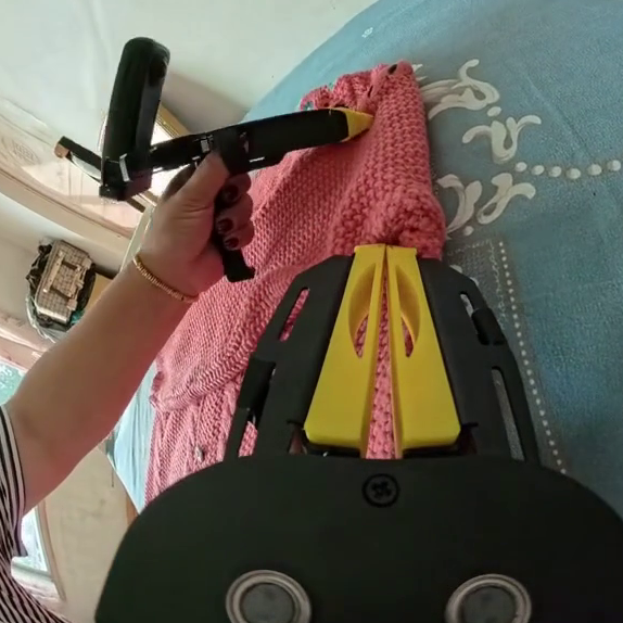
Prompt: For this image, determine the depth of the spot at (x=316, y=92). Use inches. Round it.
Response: 11 in

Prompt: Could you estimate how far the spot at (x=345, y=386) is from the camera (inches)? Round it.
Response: 3 in

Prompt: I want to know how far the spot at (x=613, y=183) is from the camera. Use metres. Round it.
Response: 0.09 m

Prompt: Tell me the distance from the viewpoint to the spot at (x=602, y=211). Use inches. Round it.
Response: 4 in

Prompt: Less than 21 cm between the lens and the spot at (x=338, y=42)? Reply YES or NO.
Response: NO

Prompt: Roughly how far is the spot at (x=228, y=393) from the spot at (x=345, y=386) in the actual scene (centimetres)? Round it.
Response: 26 cm

